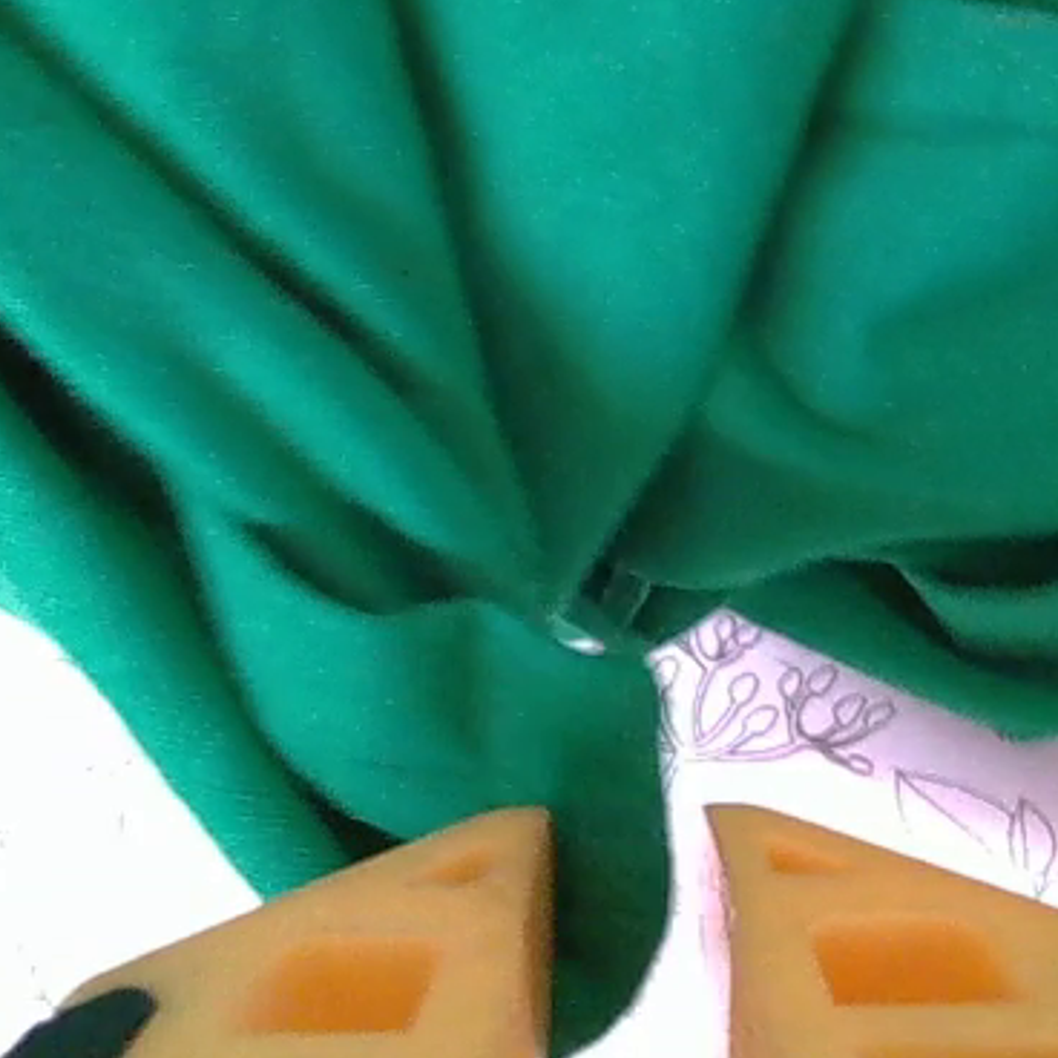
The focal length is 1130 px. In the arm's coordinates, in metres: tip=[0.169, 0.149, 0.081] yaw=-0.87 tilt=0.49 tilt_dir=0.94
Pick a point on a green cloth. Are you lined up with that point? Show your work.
Green cloth: pixel (990, 317)
Going straight down, the gripper lands at: (626, 858)
Offset right in the picture: about 0.040 m
Offset up in the picture: about 0.050 m
Picture right, in the arm's axes = (cos(yaw), sin(yaw)) = (cos(-0.87), sin(-0.87)) = (0.645, -0.764)
Picture up, in the arm's axes = (-sin(yaw), cos(yaw)) = (0.764, 0.645)
Move = offset right * picture right + offset up * picture up = 0.040 * (0.645, -0.764) + 0.050 * (0.764, 0.645) = (0.064, 0.002) m
Goal = tip + move = (0.169, 0.149) + (0.064, 0.002) = (0.233, 0.151) m
Distance to move = sqrt(0.064^2 + 0.002^2) = 0.064 m
Lined up (within 0.02 m)? 0.064 >= 0.02, so no
